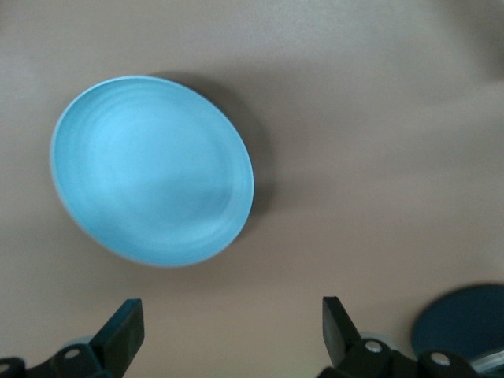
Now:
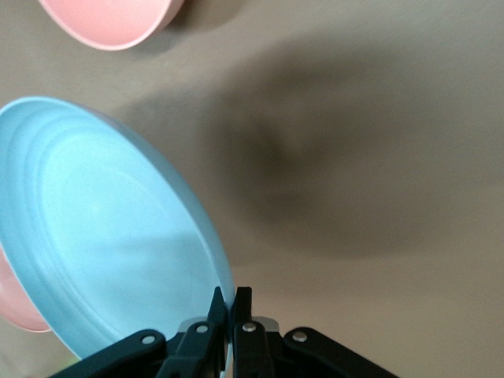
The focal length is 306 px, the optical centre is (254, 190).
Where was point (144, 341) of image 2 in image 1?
on the gripper
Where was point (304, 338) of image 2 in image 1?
on the gripper
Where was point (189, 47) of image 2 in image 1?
out of view
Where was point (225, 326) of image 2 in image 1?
on the gripper
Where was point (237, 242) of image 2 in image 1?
[13, 249]
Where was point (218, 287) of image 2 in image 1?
on the gripper
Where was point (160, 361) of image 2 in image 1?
on the gripper
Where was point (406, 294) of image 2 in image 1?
[161, 283]
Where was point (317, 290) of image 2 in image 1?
[94, 287]
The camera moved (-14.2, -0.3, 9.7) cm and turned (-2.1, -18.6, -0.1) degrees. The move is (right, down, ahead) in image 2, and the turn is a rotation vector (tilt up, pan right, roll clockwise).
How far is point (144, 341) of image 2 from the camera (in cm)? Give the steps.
In image 1: it moves with the camera, so can't triangulate
Depth ≈ 10.7 cm
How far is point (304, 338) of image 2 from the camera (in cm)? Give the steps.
In image 1: it moves with the camera, so can't triangulate
Depth ≈ 10.7 cm
